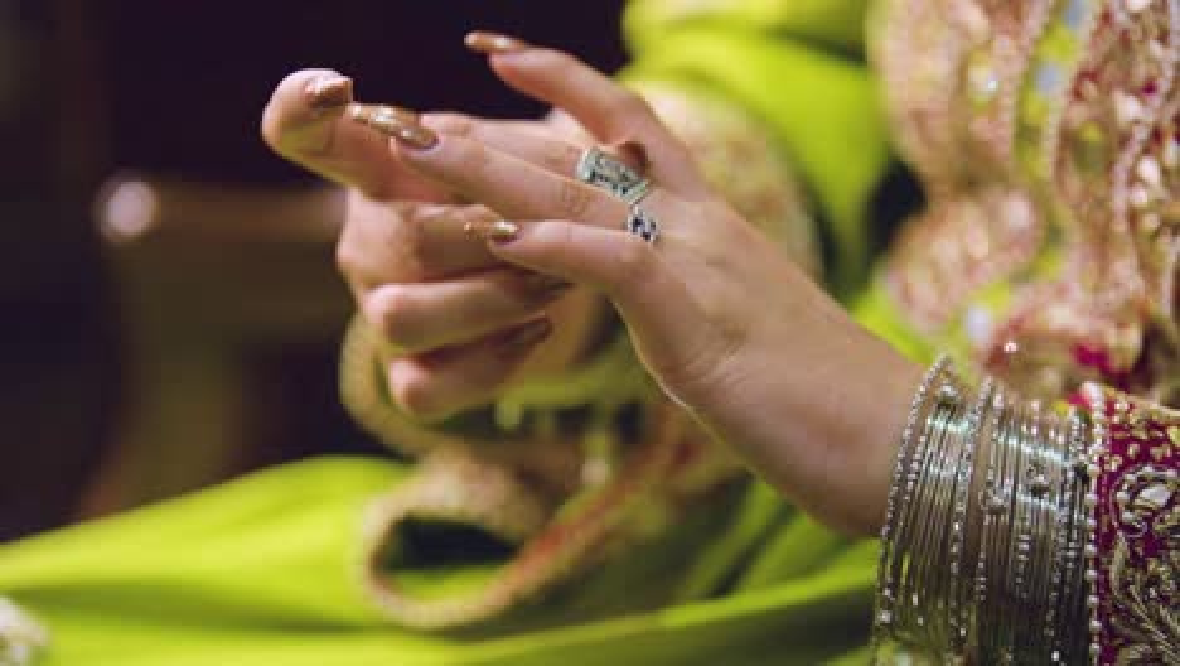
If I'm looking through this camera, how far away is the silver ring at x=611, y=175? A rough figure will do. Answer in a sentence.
The silver ring at x=611, y=175 appears at a camera distance of 0.57 meters.

